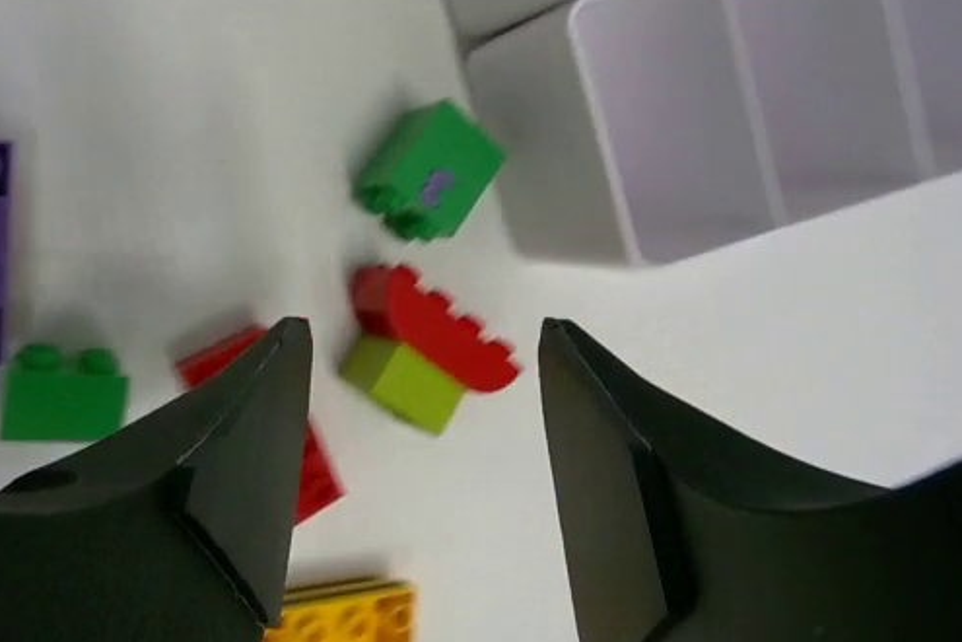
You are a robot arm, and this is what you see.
**Question:** Straight-line distance from the fingertips of the gripper to the yellow lego at pixel (343, 635): at most 82 millimeters? (yes/no)
**Answer:** No.

**Question:** Direction in the image for moving the yellow lego at pixel (343, 635) to the lime brick at pixel (391, 372)? Answer up or down.
**Answer:** up

**Question:** Is the straight-line separation between the red lego at pixel (395, 310) and the gripper's fingertips at most 200 millimeters? (yes/no)
**Answer:** Yes.

**Question:** Is the gripper to the left or right of the lime brick at pixel (391, 372) in the image?
**Answer:** right

